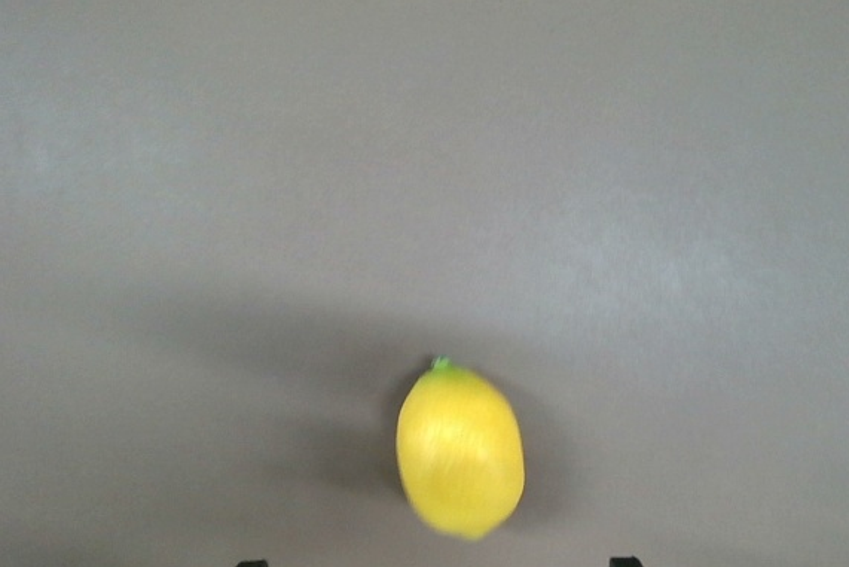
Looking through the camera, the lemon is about 0.266 m away.
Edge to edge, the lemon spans 0.059 m.
